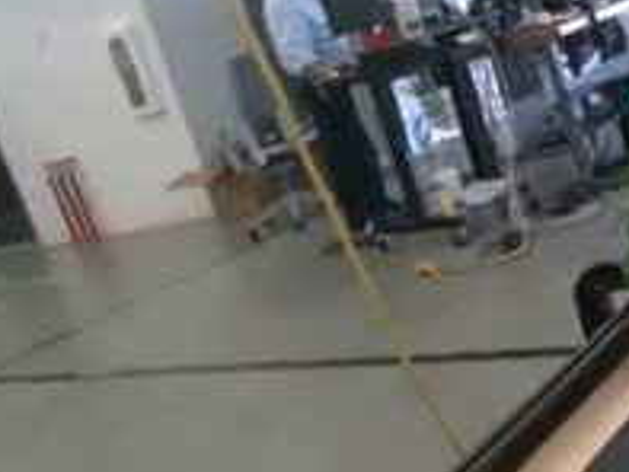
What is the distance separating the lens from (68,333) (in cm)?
466.7

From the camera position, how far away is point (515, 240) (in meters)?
4.235

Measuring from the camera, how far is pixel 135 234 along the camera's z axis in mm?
5868

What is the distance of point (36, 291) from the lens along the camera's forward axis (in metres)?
5.294

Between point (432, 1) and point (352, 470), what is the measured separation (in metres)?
2.857

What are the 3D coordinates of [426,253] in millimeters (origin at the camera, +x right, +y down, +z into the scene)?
(488, 76, 4499)

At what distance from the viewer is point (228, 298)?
4673 mm

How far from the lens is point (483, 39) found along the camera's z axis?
4592mm

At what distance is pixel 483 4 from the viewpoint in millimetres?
4748

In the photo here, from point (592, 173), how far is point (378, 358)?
5.301 ft

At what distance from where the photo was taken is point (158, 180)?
18.903ft

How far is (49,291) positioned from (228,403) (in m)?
1.971

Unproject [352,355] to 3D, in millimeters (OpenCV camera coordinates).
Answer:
(139, 396, 3508)

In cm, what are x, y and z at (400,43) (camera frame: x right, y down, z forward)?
(40.0, -87.3, 475.5)

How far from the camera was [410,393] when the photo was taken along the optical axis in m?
3.033
